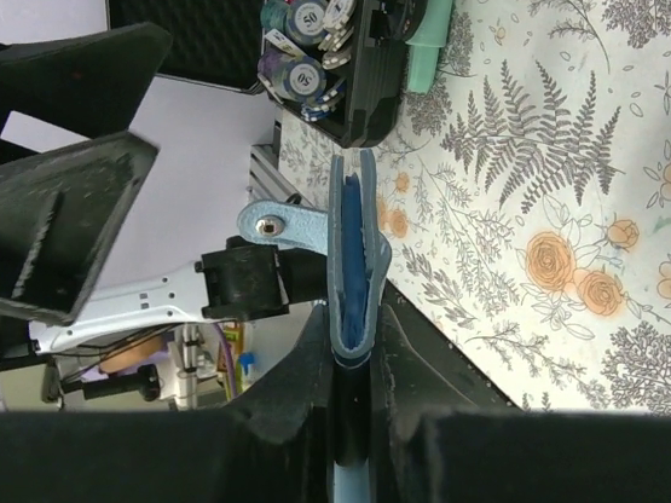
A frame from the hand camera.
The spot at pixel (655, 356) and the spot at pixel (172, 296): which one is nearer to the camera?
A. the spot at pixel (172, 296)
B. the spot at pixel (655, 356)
B
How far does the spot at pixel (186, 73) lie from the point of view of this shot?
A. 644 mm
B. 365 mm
A
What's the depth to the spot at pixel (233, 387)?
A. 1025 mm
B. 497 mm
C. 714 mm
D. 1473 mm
A
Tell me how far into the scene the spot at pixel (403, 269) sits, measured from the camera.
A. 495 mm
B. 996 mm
A
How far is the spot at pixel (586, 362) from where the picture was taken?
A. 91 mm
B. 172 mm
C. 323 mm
C
